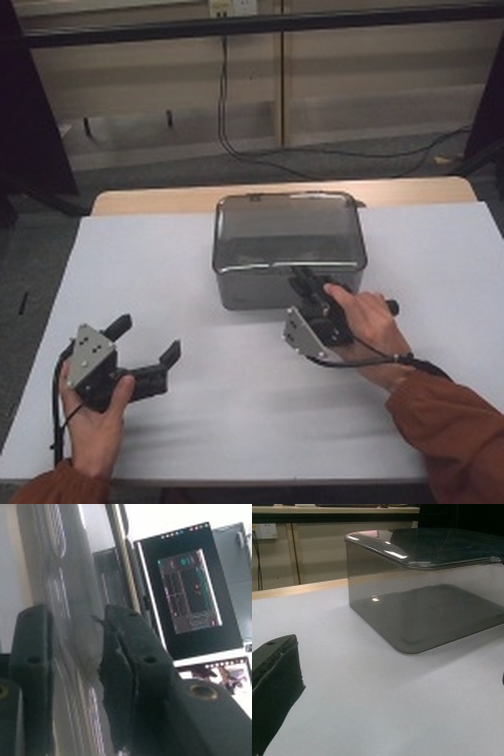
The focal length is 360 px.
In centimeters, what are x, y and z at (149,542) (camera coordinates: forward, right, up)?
(178.4, 10.5, 42.5)

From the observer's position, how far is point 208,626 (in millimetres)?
1749

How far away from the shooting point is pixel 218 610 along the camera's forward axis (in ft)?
5.740

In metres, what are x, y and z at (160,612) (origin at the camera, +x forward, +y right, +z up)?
(1.776, 0.154, 0.088)

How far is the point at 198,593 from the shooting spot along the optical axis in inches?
69.29

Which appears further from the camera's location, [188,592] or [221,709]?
[188,592]

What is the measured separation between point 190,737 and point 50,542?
0.062 metres

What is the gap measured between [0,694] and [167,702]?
0.109 ft

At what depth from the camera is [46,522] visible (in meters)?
0.096

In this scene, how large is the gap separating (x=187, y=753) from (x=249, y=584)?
422.9 cm

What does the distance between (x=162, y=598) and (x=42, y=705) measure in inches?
67.75

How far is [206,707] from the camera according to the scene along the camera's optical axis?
6.8 centimetres

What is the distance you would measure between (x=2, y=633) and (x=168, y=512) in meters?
4.134

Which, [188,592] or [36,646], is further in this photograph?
[188,592]

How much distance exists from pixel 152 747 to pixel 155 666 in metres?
0.019

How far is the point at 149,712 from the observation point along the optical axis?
7.8 cm

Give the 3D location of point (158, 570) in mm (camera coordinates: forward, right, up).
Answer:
(1781, 149, 286)

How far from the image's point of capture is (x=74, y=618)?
0.332 feet

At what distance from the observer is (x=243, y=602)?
4075mm

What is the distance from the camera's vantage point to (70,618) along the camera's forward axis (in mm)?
99
